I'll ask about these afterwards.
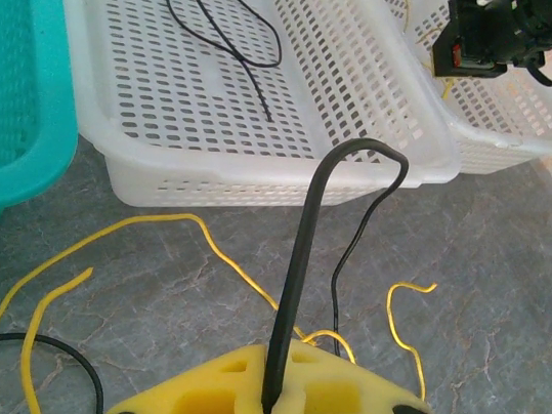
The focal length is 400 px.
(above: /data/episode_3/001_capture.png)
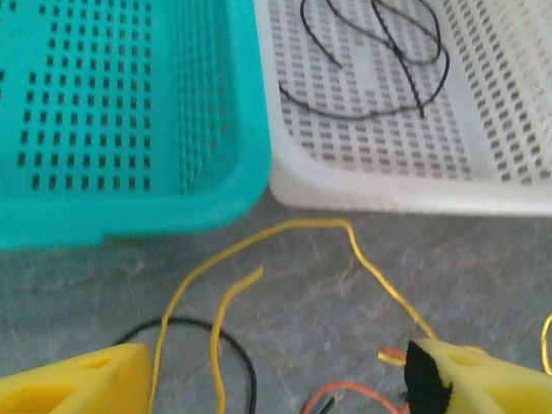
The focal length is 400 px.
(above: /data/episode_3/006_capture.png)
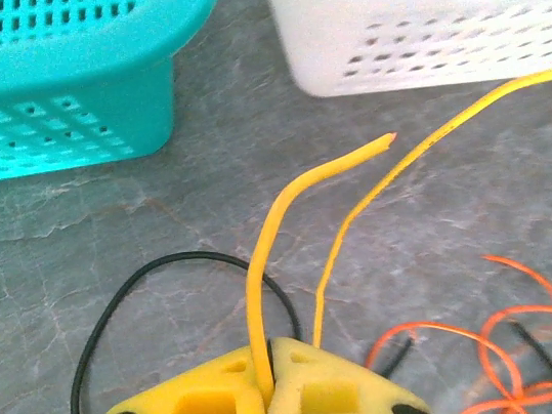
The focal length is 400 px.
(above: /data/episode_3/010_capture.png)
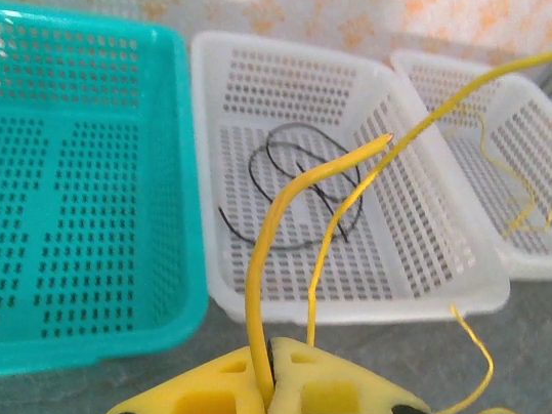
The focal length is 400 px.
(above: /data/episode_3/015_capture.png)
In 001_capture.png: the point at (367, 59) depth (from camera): 359 mm
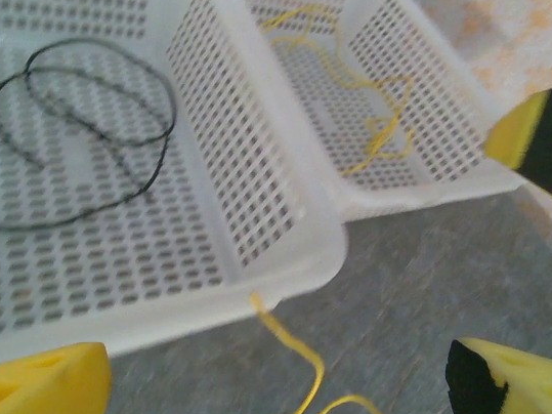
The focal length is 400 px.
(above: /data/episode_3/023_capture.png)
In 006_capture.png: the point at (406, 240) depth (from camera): 301 mm
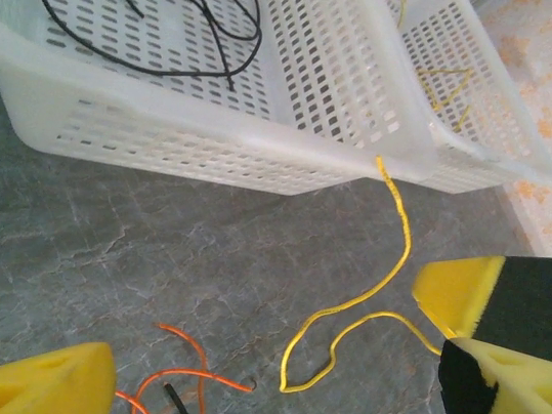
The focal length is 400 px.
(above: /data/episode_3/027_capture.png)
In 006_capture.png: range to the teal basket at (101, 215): 133 mm
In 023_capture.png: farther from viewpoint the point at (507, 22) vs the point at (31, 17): The point at (507, 22)
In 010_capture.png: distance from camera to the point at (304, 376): 72 mm
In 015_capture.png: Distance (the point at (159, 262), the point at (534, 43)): 723 mm
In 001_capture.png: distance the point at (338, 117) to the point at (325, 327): 192 mm
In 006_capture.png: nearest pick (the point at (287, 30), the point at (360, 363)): The point at (360, 363)
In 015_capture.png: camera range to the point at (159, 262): 330 mm
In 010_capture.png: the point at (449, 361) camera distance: 172 mm
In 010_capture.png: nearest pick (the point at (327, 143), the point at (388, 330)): The point at (388, 330)
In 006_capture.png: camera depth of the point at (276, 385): 233 mm
